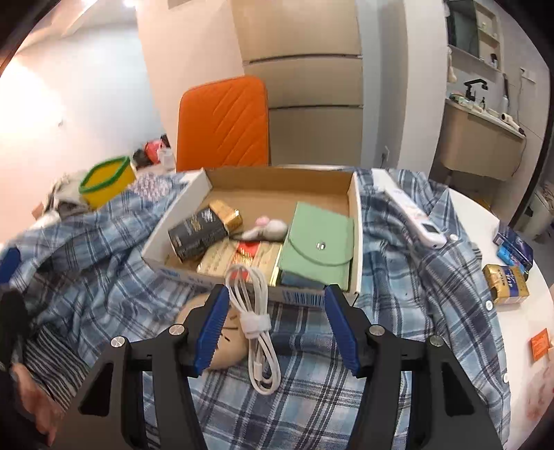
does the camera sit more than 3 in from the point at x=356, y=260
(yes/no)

Yes.

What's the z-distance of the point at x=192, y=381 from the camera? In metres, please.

~0.15 m.

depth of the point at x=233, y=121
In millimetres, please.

~524 mm.

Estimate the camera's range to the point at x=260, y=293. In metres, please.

~0.16 m.

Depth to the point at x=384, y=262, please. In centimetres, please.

~22 cm.

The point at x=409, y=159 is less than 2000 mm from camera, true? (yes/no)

Yes.

